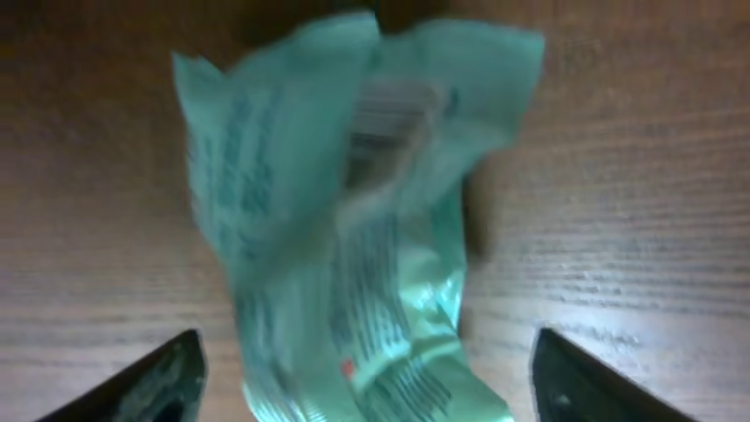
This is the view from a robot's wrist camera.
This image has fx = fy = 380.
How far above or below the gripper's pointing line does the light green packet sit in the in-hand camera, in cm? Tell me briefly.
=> That's 5.5 centimetres up, gripper frame.
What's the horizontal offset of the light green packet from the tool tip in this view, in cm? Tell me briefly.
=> It's 0.4 centimetres to the left.
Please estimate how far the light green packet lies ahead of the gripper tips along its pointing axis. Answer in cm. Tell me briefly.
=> Something like 0.6 centimetres.
